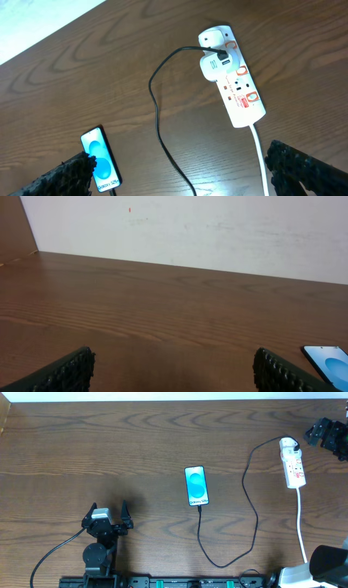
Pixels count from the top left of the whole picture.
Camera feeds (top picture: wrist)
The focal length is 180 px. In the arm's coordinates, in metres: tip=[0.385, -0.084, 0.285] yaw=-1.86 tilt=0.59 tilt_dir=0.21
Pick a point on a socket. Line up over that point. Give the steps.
Socket: at (237, 87)
Going straight down, the gripper lands at: (215, 125)
Error right in the picture ≈ 0.043 m
Error up in the picture ≈ 0.075 m
Picture right, in the arm's axes = (cos(yaw), sin(yaw)) = (cos(-1.86), sin(-1.86)) = (-0.285, -0.958)
Picture up, in the arm's axes = (-sin(yaw), cos(yaw)) = (0.958, -0.285)
Move = error right × picture right + error up × picture up = 0.043 × (-0.285, -0.958) + 0.075 × (0.958, -0.285) = (0.060, -0.063) m
Goal = tip + move = (0.385, -0.084) + (0.060, -0.063) = (0.445, -0.147) m
Distance to move = √(0.060² + (-0.063)²) = 0.087 m
Lined up before moving (within 0.02 m)? 0.087 ≥ 0.02, so no
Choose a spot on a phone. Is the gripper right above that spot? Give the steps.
Phone: at (101, 158)
Going straight down, the gripper lands at: (215, 125)
Error right in the picture ≈ -0.291 m
Error up in the picture ≈ -0.096 m
Picture right, in the arm's axes = (cos(yaw), sin(yaw)) = (cos(-1.86), sin(-1.86)) = (-0.285, -0.958)
Picture up, in the arm's axes = (-sin(yaw), cos(yaw)) = (0.958, -0.285)
Move = error right × picture right + error up × picture up = -0.291 × (-0.285, -0.958) + (-0.096) × (0.958, -0.285) = (-0.009, 0.306) m
Goal = tip + move = (0.385, -0.084) + (-0.009, 0.306) = (0.376, 0.222) m
Distance to move = √((-0.009)² + 0.306²) = 0.306 m
Lined up (within 0.02 m)? 0.306 ≥ 0.02, so no
